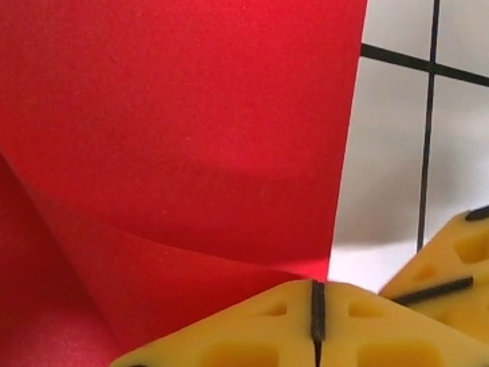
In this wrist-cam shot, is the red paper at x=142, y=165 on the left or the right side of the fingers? left
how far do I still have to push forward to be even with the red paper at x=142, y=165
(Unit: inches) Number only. 0.8
